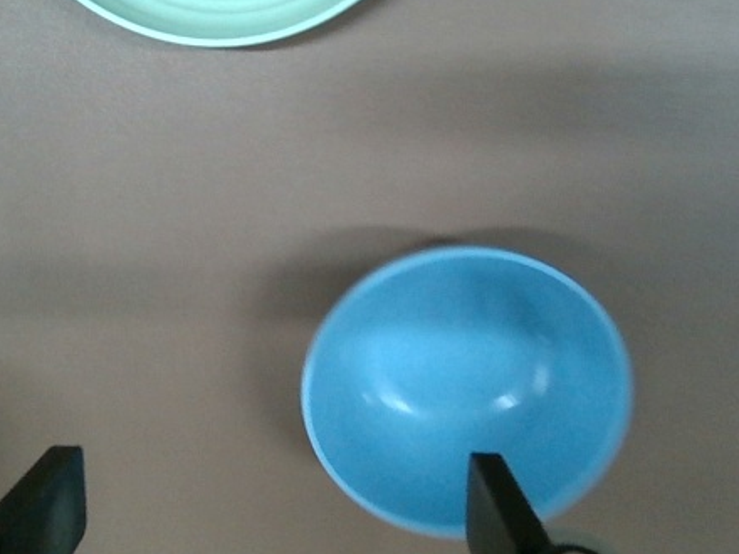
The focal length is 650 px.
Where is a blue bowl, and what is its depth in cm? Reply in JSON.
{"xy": [464, 351], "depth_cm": 32.0}
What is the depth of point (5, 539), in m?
0.115
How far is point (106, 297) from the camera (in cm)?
33.1
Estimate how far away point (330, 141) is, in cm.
30.1
